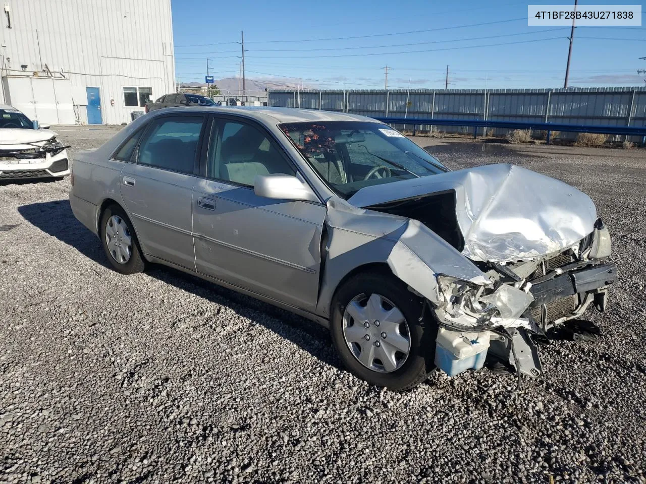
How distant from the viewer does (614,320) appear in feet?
13.6

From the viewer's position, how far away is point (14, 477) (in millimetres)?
2410

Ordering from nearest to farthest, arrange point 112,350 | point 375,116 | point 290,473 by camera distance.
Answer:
point 290,473 → point 112,350 → point 375,116

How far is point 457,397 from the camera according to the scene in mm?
3137

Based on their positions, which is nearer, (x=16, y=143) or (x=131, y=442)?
(x=131, y=442)

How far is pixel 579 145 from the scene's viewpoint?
20609 millimetres

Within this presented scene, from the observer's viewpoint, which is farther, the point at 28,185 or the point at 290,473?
the point at 28,185

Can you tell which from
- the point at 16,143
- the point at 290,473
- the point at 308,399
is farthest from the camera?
the point at 16,143

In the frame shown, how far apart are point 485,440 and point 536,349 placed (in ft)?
1.97

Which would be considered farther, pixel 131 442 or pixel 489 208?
pixel 489 208

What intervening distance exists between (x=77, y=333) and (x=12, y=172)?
24.2ft

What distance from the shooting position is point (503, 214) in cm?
329

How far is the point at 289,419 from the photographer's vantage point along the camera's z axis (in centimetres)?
290

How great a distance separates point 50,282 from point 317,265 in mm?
3000

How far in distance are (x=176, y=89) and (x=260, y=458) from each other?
3903cm

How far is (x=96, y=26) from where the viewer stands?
1252 inches

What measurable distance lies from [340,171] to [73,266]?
322 cm

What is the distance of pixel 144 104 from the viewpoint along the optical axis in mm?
35250

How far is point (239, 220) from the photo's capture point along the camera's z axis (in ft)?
12.5

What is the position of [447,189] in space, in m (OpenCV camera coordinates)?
(0.75, -0.32, 3.14)

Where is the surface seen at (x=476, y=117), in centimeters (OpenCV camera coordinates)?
(838, -683, 2842)

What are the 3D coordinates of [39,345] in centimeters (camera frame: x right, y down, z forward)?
(-202, 74, 371)

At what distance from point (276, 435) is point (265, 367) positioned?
730 mm
